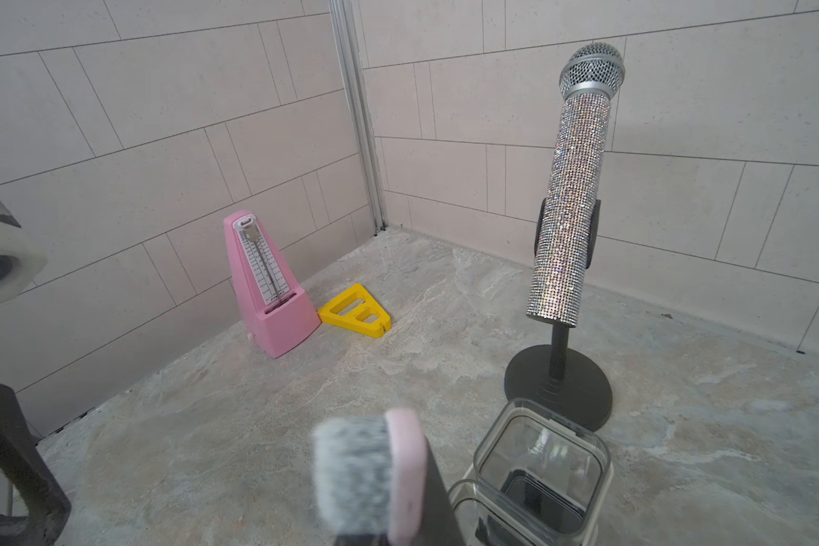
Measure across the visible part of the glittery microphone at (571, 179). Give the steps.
Physical size ≈ 22.1 cm
Endpoints: (545, 321), (598, 42)
Size in the image = sqrt((598 - 545)^2 + (321 - 42)^2) = 284 px
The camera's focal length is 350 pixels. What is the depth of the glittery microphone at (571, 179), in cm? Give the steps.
Distance from the camera = focal length * physical size / size in the image = 350 * 22.1 / 284 = 27.2 cm
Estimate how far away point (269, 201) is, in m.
0.709
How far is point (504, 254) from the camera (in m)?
0.650
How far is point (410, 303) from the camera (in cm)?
60.5
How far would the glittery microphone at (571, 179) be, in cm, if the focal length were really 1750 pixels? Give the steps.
Distance from the camera = focal length * physical size / size in the image = 1750 * 22.1 / 284 = 136.2 cm
